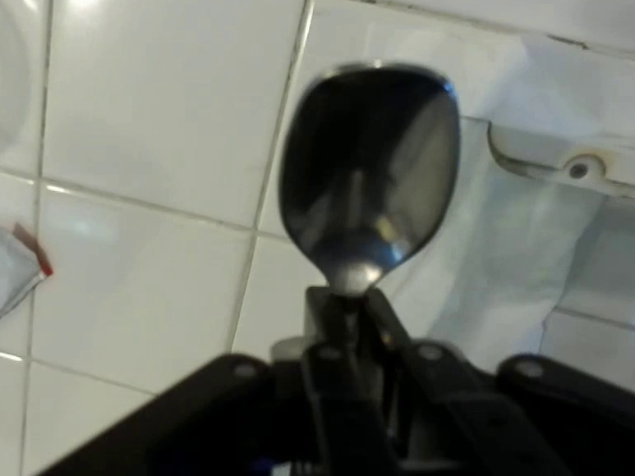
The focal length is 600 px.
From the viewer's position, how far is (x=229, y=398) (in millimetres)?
108

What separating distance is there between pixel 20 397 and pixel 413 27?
29.4 cm

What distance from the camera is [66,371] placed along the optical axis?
12.97 inches

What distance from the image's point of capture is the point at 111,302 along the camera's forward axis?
31.0 cm

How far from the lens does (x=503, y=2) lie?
252 mm

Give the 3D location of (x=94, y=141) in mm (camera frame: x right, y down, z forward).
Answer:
(-106, -46, 279)

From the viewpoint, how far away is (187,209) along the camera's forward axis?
11.37 inches

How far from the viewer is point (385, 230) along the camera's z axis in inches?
6.42

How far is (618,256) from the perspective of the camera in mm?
285

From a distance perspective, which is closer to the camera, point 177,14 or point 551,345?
point 177,14

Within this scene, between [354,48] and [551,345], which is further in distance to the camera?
[551,345]

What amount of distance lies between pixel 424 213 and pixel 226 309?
0.554ft

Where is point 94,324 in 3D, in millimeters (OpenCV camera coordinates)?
(-122, 47, 316)

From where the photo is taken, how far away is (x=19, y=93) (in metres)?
0.273

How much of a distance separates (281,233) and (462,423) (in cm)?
19.7

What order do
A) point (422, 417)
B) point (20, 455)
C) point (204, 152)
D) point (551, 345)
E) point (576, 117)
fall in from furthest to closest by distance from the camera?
point (20, 455) → point (551, 345) → point (204, 152) → point (576, 117) → point (422, 417)

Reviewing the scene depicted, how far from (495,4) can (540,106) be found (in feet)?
0.147
